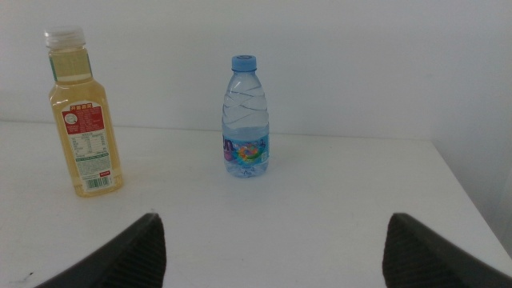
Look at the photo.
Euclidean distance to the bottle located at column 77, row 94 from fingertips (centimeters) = 36.7
